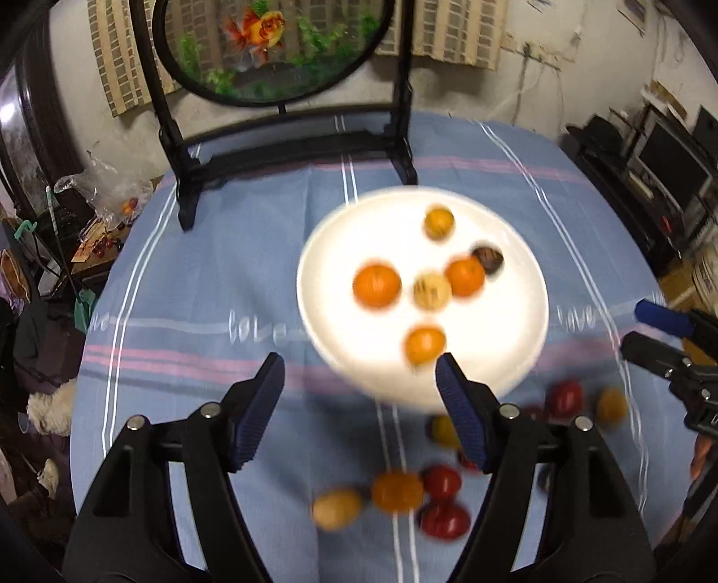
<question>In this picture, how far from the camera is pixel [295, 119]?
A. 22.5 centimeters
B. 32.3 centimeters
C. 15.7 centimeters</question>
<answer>B</answer>
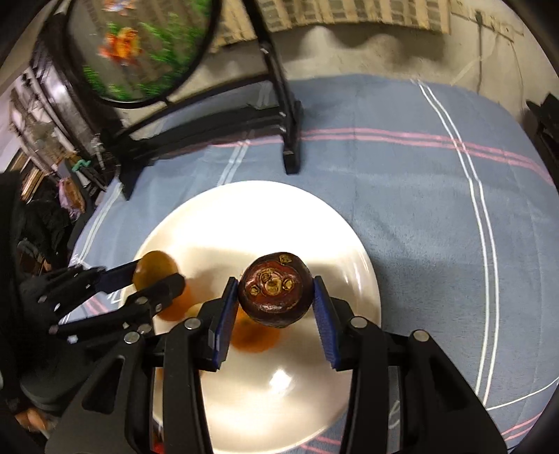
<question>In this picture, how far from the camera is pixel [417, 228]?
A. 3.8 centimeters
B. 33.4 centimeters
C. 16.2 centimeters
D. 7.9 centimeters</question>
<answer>C</answer>
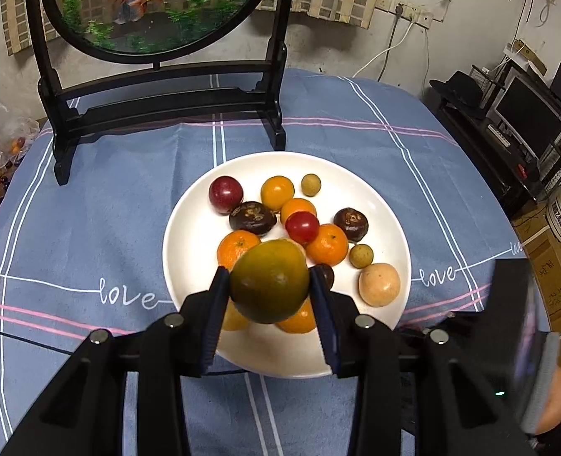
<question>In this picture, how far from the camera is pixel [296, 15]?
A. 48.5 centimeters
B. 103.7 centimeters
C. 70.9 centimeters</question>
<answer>C</answer>
